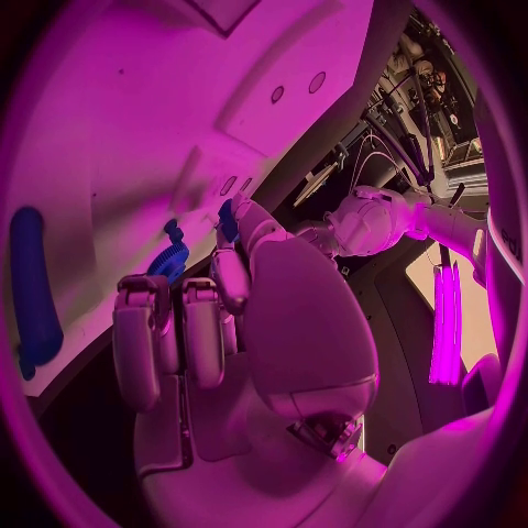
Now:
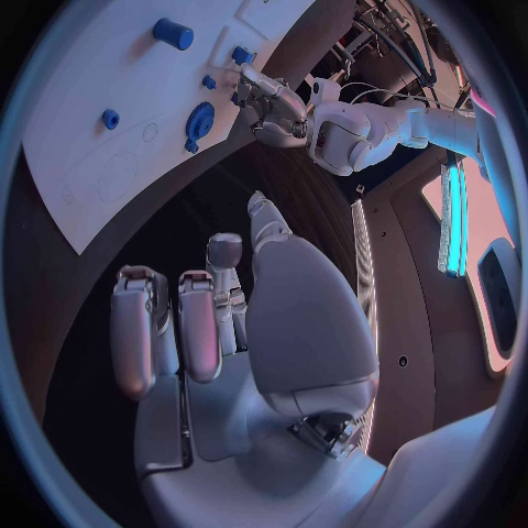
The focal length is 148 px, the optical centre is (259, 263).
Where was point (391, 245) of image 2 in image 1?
[376, 330]
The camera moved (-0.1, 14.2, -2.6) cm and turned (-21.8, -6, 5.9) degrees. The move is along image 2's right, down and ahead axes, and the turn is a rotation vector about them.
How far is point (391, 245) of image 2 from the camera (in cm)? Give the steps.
Match in image 1: (376, 330)
Lens distortion: too large to triangulate
Depth ≈ 150.6 cm
